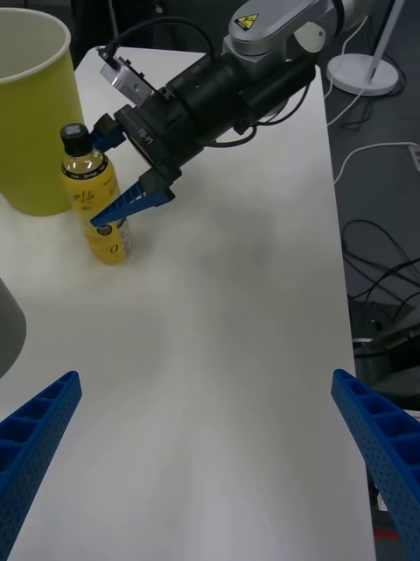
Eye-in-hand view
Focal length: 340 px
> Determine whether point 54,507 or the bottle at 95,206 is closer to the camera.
point 54,507
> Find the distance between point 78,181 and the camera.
0.383 m
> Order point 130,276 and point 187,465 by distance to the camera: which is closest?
point 187,465
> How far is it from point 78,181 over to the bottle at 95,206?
0.042 m
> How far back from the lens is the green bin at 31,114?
0.408 m
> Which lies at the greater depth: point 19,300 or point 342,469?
point 19,300
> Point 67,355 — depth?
0.433 m
